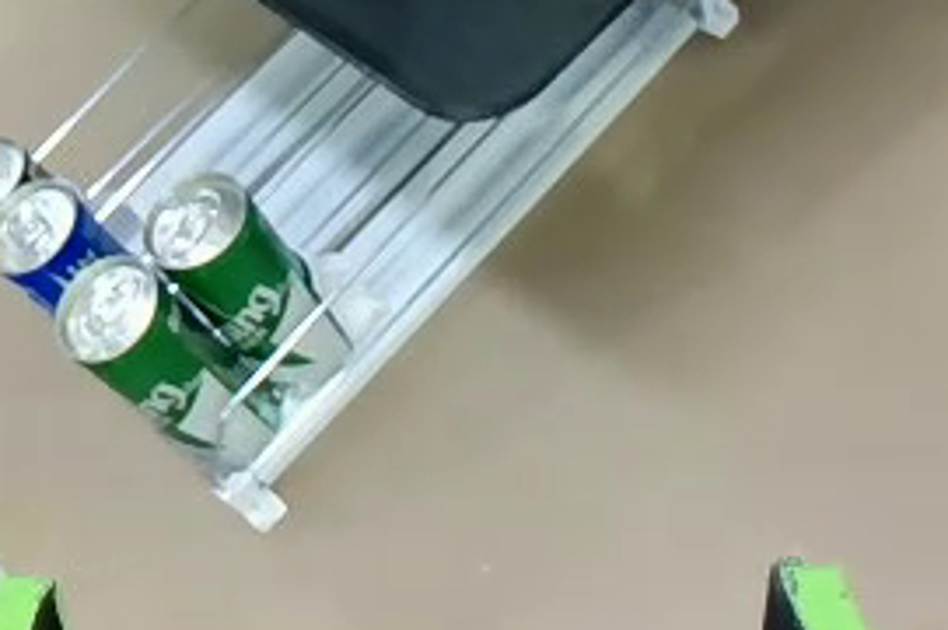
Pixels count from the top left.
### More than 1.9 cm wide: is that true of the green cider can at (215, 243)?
yes

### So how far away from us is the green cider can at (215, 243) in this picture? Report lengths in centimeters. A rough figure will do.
The camera is 54 cm from the green cider can at (215, 243).

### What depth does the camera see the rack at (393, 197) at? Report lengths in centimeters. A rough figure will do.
Approximately 69 cm.

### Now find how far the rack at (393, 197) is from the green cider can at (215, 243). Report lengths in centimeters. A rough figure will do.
Looks like 18 cm.

